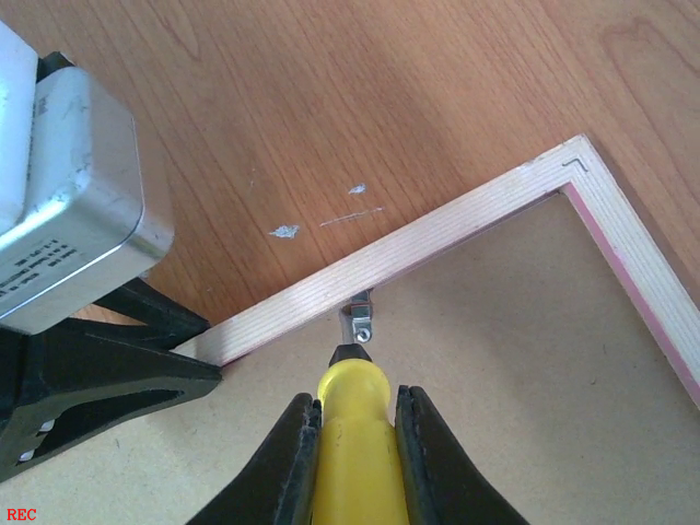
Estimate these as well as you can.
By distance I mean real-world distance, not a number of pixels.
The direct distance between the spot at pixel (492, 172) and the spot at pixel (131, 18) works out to 19.8 cm.
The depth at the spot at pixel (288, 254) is 19.6 cm.
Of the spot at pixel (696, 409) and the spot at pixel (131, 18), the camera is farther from the spot at pixel (131, 18).
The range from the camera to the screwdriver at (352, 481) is 6.1 cm.
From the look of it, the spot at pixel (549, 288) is 18.2 cm from the camera.
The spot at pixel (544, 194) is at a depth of 17.7 cm.
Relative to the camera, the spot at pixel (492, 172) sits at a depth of 19.2 cm.
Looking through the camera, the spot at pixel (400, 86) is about 20.0 cm away.
